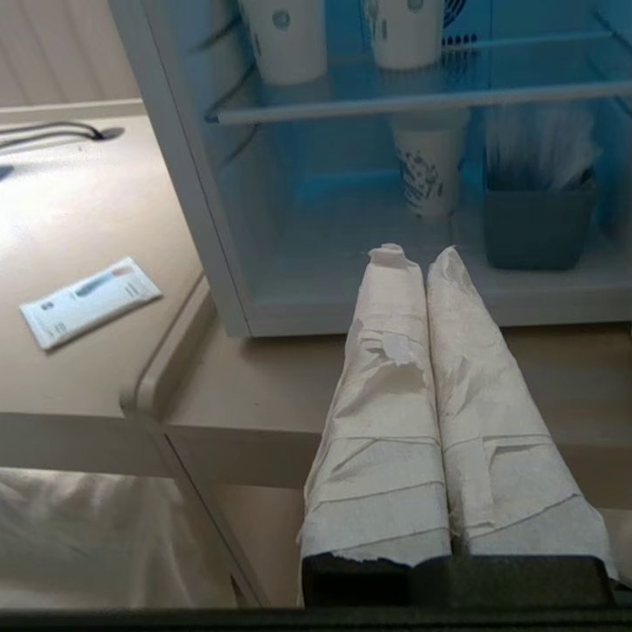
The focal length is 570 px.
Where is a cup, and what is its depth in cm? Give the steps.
Location: (294, 53)
Edge pixels: (251, 42), (325, 42)
Size in the image = 325 - 251 = 74 px
Actual size: about 5.4 cm
Distance = focal length * actual size / size in the image = 570 * 5.4 / 74 = 41.6 cm
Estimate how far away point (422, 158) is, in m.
0.509
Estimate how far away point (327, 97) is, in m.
0.412
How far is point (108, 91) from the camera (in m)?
1.034
